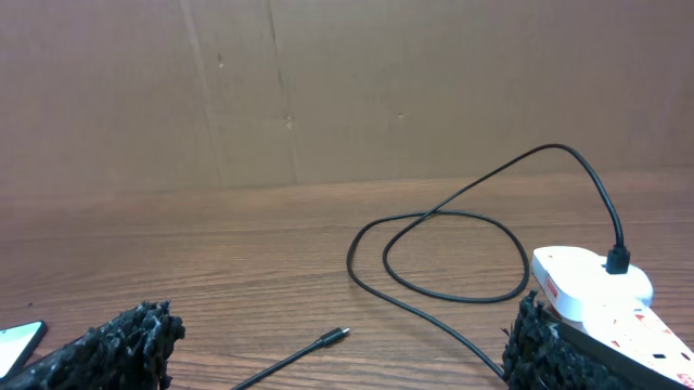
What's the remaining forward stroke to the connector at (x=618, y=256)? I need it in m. 0.164 m
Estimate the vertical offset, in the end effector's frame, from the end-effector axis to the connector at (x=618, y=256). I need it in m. down: 0.091 m
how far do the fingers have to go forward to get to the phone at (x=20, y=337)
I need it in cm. 18.7 cm
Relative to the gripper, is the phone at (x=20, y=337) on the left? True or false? true
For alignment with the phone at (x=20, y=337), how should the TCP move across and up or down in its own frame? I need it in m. left: 0.329 m, down: 0.208 m
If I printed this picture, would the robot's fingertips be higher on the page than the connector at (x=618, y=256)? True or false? false
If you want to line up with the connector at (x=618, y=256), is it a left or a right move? right
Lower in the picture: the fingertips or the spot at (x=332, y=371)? the spot at (x=332, y=371)
